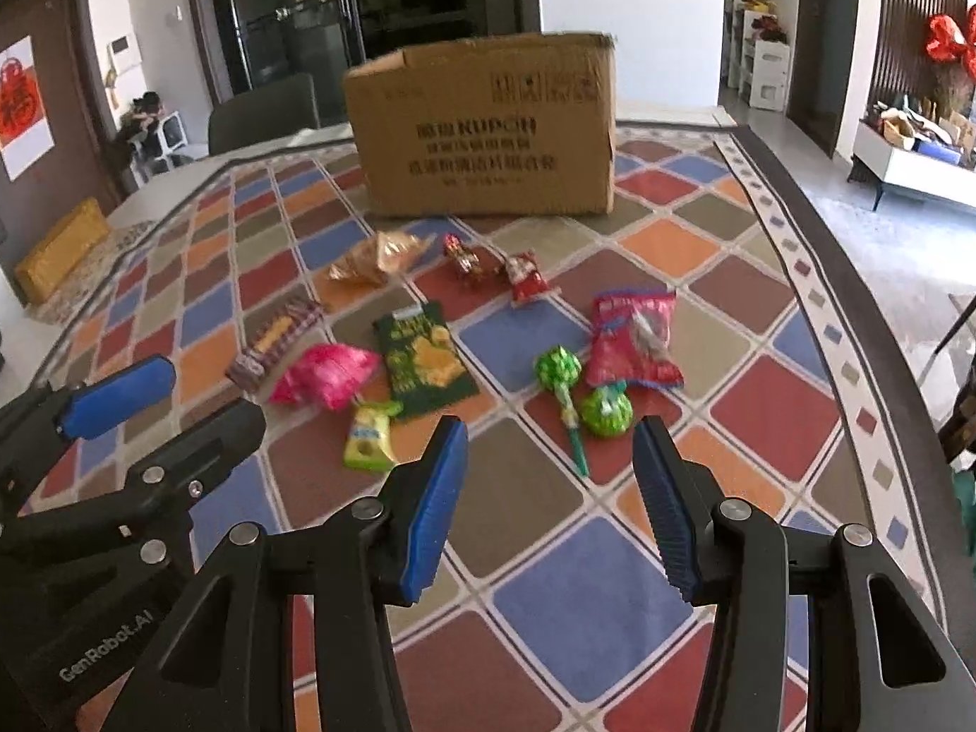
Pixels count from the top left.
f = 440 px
Q: I'd like to know the width of the green lollipop at x=608, y=414. Report lengths in centimeters. Reply in plain English.
A: Probably around 2.6 cm.
Q: What depth does the camera see the green lollipop at x=608, y=414 at, in centimeters? Reply in plain English.
A: 21.2 cm from the camera.
